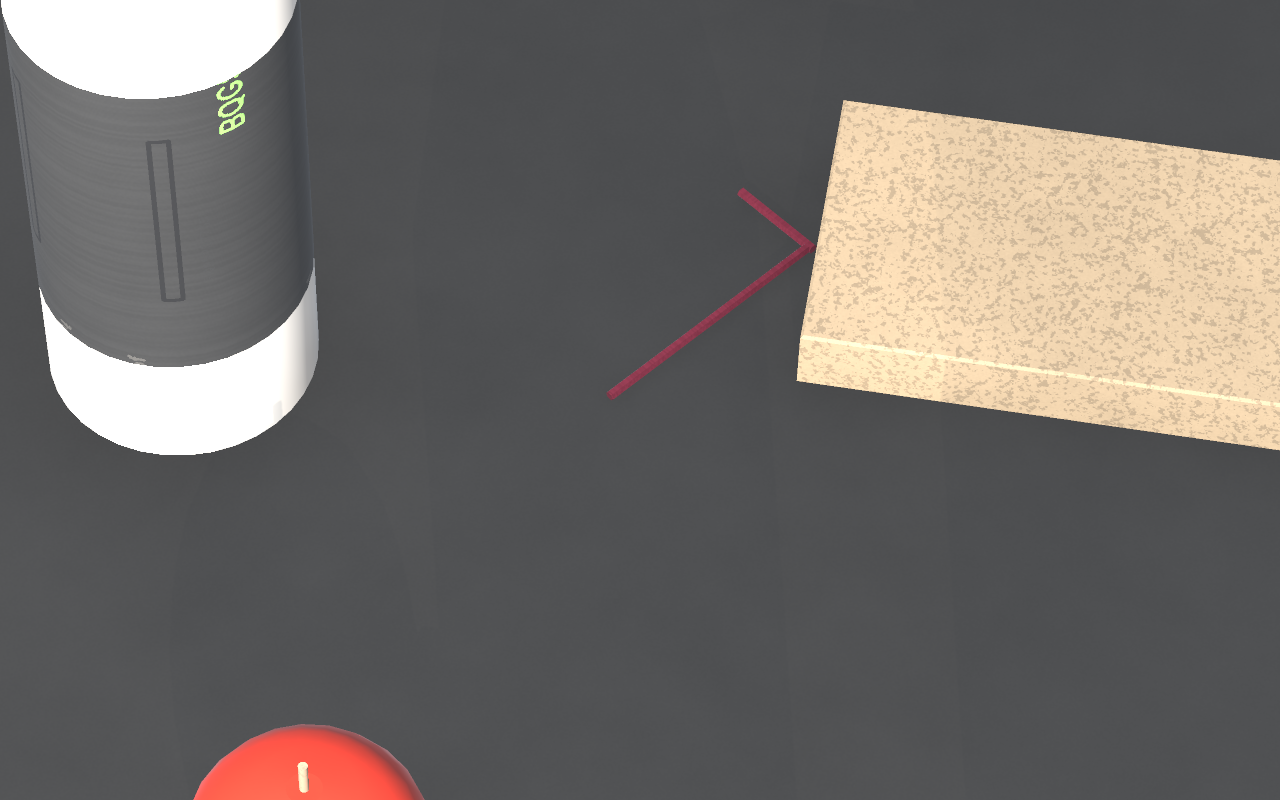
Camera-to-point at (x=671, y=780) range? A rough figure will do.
47 in
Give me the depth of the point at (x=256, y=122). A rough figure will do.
45 in
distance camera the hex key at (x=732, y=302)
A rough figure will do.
50 in
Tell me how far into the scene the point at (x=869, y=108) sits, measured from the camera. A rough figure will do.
51 in
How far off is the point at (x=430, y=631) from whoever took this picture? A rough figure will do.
48 in
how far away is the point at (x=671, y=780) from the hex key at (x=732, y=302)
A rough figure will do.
6 in
